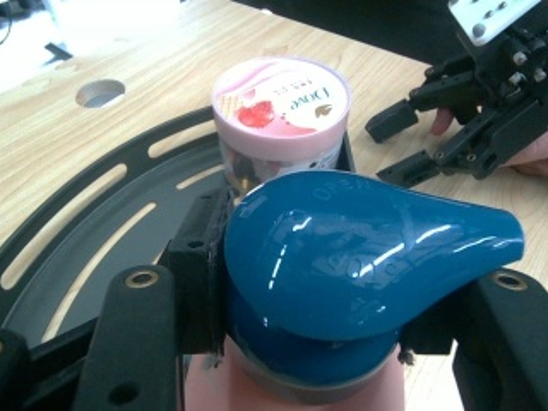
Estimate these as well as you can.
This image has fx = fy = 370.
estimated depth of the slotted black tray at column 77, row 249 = 0.26 m
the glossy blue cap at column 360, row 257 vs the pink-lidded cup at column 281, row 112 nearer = the glossy blue cap
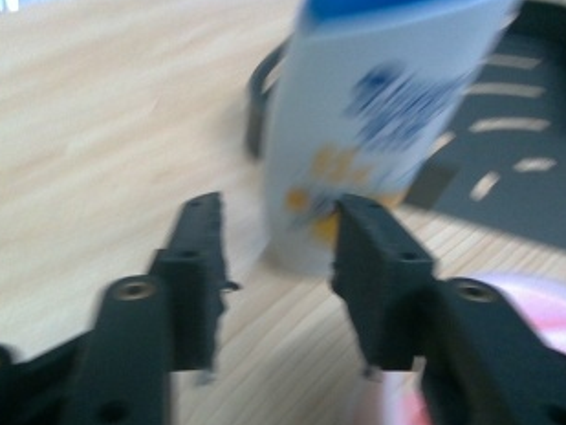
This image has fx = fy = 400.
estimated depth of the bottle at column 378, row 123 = 0.12 m
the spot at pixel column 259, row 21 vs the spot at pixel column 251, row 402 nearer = the spot at pixel column 251, row 402
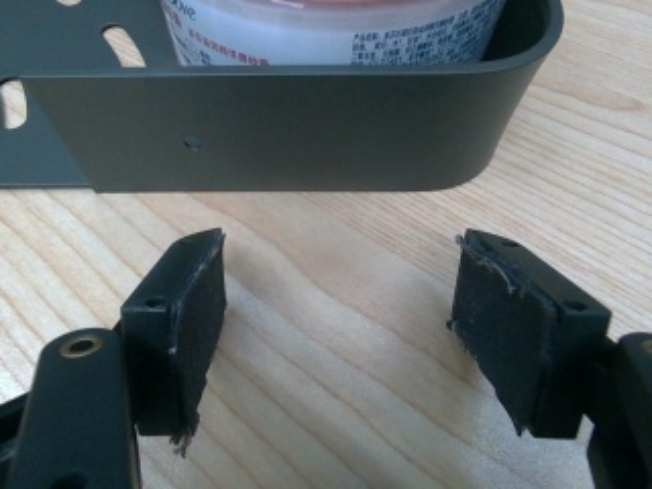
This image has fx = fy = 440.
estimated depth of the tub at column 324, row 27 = 0.09 m
